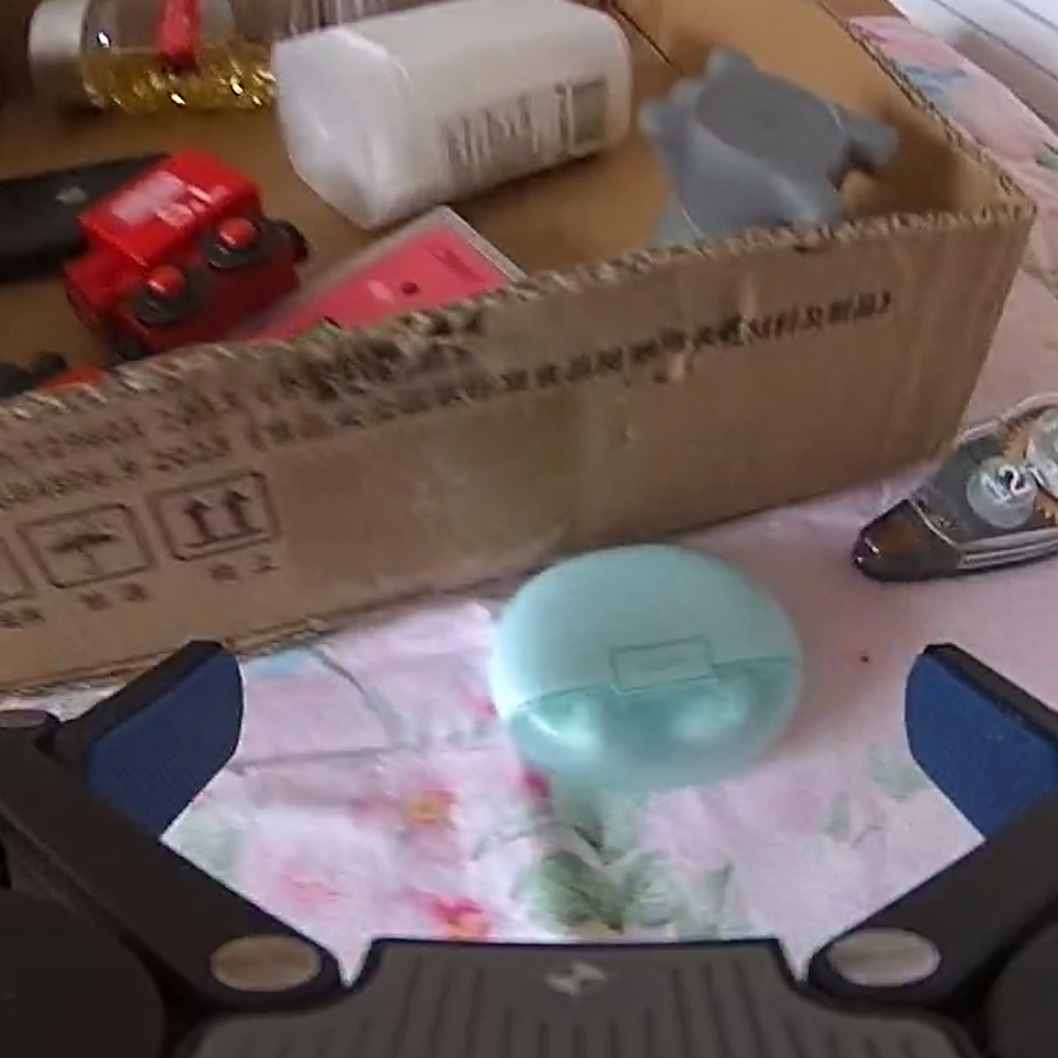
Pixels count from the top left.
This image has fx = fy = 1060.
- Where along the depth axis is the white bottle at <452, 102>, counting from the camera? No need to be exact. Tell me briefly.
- The camera sees the white bottle at <452, 102> at a depth of 10 inches.
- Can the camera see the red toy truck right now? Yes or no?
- Yes
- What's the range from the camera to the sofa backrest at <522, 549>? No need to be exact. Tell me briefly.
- I can't tell, because I don't see any sofa backrest.
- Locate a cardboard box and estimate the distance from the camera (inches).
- <361, 445>, 7 inches
